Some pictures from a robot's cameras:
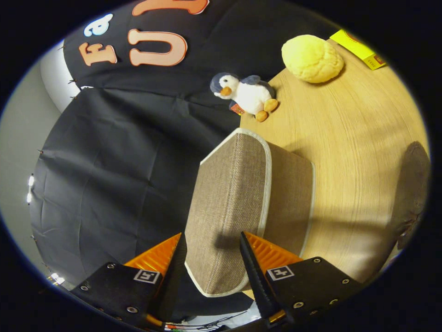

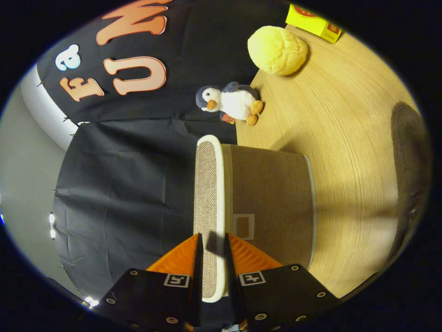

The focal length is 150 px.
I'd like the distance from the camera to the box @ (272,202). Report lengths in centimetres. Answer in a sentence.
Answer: The box @ (272,202) sits about 19.5 centimetres away.
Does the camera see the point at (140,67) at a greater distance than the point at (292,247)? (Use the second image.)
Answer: yes
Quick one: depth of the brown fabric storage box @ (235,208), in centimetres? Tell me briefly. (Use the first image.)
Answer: 16.8 centimetres or so.
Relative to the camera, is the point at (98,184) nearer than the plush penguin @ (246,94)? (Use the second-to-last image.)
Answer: no
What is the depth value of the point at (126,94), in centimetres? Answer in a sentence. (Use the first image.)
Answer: I'd say 79.9 centimetres.
